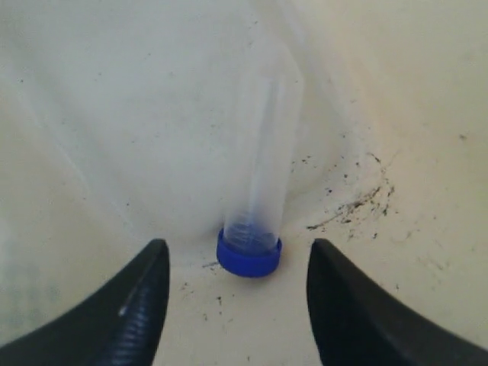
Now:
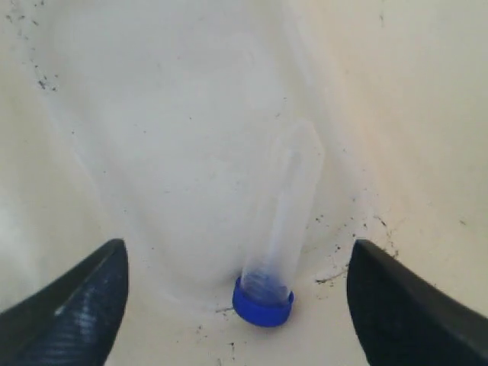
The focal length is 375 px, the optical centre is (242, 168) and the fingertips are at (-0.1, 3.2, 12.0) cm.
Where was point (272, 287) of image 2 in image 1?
[258, 235]
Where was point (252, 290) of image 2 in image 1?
[236, 241]
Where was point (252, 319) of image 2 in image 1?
[238, 271]
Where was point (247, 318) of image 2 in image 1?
[233, 271]
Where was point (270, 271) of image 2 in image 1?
[254, 219]
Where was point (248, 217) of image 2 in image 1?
[226, 164]
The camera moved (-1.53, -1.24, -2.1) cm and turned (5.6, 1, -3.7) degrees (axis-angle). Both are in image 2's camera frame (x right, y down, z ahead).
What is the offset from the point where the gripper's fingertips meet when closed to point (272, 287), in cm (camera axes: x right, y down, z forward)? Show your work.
Same point in image 1: (258, 235)
Lens distortion: small
Without the rotation = (258, 235) rotated by (-5.6, -1, 3.7) degrees = (246, 274)
Parallax in x = 246 - 272 = -26 px
Pixels from centre = 246 - 242 = 4 px
Depth = (focal length * move right - pixels from centre * move ahead) / parallax = (375 * (-1.53) - 4 * (-2.1)) / (-26) = (-573.75 - (-8.4)) / (-26) = -565.35 / (-26) = 21.7 cm
Right of the camera = (x - centre x) * depth / focal length = (272 - 242) * 21.7 / 375 = 1.7 cm
Down from the camera = (y - centre y) * depth / focal length = (287 - 168) * 21.7 / 375 = 6.9 cm
Offset = (right, down, depth) - fingertips = (1.7, 6.9, 21.7) - (-0.1, 3.2, 12.0) = (1.8, 3.7, 9.7) cm
Is that point where the fingertips would close? no
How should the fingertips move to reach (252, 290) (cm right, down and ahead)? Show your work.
Same point in image 1: (236, 241)
Lens distortion: small
Without the rotation = (236, 241) rotated by (-5.6, -1, 3.7) degrees = (223, 279)
Parallax in x = 223 - 252 = -29 px
Pixels from centre = 223 - 242 = -19 px
Depth = (focal length * move right - pixels from centre * move ahead) / parallax = (375 * (-1.53) - (-19) * (-2.1)) / (-29) = (-573.75 - 39.9) / (-29) = -613.65 / (-29) = 21.2 cm
Right of the camera = (x - centre x) * depth / focal length = (252 - 242) * 21.2 / 375 = 0.6 cm
Down from the camera = (y - centre y) * depth / focal length = (290 - 168) * 21.2 / 375 = 6.9 cm
Offset = (right, down, depth) - fingertips = (0.6, 6.9, 21.2) - (-0.1, 3.2, 12.0) = (0.7, 3.7, 9.2) cm
Is that point where the fingertips would close? no
